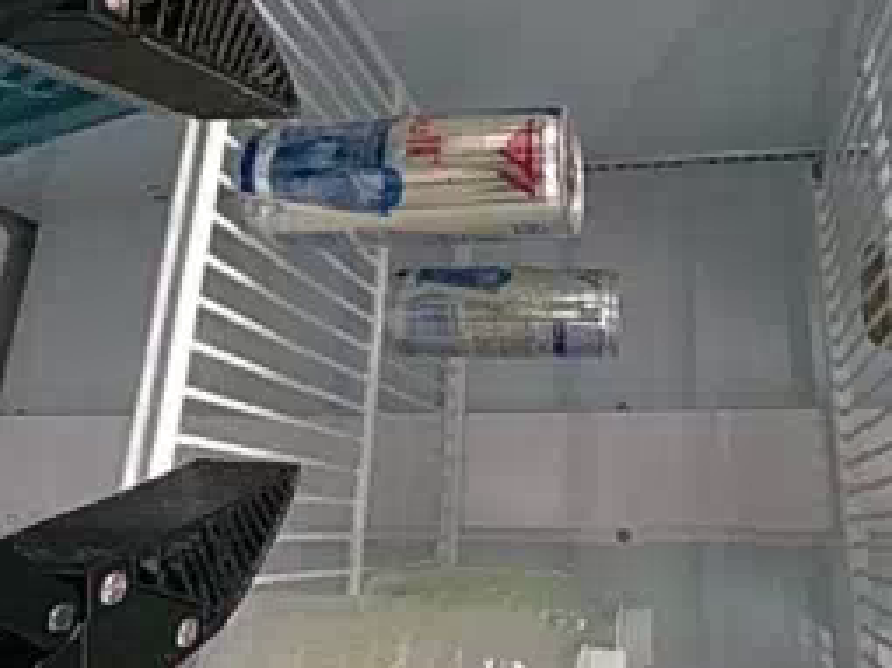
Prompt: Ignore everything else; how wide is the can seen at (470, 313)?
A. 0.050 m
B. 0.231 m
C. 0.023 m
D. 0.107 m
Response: A

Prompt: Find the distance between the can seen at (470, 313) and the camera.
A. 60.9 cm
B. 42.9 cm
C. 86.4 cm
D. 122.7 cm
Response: B

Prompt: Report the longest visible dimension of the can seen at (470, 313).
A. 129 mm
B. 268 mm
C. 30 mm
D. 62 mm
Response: A

